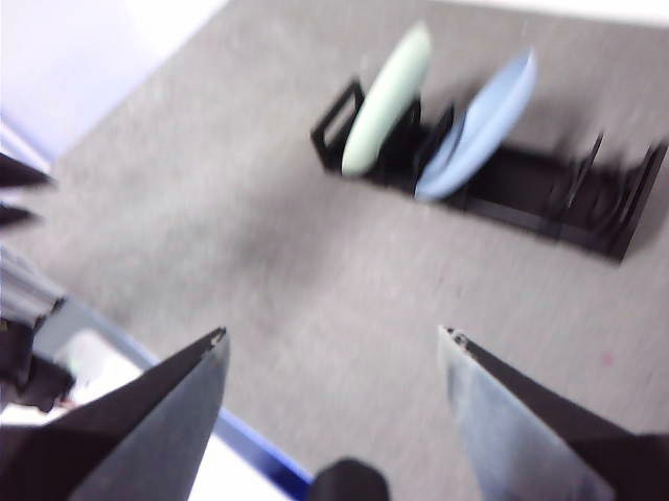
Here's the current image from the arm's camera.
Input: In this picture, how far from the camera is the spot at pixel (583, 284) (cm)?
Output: Around 51.3cm
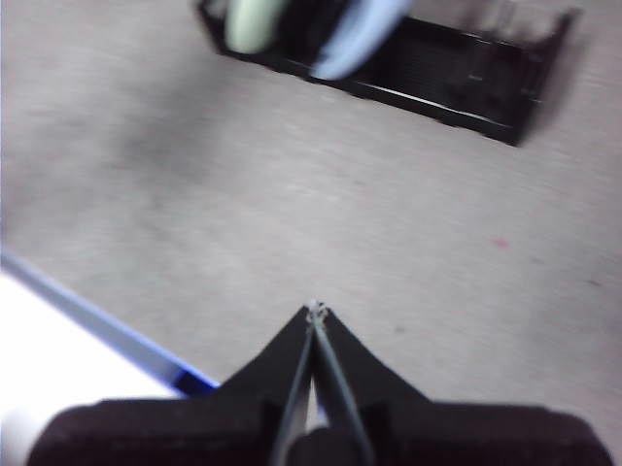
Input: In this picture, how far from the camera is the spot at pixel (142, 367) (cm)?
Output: Around 45.6cm
